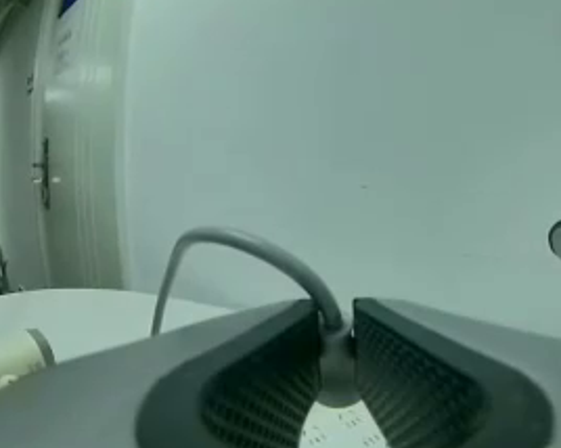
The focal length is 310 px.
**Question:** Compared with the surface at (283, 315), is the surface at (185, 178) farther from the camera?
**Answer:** Yes.

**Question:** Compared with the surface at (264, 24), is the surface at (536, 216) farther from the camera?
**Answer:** No.

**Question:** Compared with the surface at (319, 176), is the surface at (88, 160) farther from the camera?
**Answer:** Yes.

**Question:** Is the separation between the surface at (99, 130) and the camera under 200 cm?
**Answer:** Yes.

